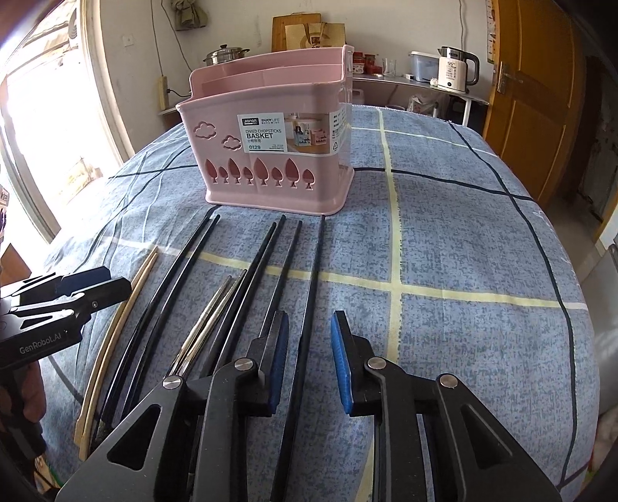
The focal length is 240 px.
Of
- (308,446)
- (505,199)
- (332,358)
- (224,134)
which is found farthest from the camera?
(505,199)

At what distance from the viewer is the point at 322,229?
18.3cm

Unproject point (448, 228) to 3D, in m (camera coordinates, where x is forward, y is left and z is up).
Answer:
(0.173, -0.118, 0.026)

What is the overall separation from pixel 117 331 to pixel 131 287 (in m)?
0.037

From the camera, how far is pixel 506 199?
19.8 cm

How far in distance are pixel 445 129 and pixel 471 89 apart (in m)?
0.940

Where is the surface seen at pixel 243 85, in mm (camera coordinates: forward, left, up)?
(167, 58, 157)

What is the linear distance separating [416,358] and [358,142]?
285 millimetres

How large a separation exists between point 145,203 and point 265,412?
0.292 meters

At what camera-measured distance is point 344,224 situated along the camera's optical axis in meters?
0.185

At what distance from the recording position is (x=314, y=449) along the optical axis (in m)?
0.088

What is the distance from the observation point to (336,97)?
0.430ft

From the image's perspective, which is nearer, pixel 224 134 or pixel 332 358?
pixel 332 358

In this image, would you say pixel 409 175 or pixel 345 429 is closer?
pixel 345 429

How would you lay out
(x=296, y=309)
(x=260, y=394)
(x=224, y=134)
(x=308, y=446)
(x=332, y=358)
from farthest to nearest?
(x=224, y=134), (x=296, y=309), (x=332, y=358), (x=308, y=446), (x=260, y=394)

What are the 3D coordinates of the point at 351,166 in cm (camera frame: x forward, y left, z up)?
(24.1, -4.8, 10.0)

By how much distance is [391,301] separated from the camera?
13.8 centimetres

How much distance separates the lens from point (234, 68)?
188 millimetres

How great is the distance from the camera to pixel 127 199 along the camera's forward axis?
0.870ft

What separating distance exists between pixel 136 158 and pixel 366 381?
1.865ft

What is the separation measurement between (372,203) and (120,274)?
24.2cm

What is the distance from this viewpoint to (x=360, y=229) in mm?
180

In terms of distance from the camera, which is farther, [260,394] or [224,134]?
[224,134]
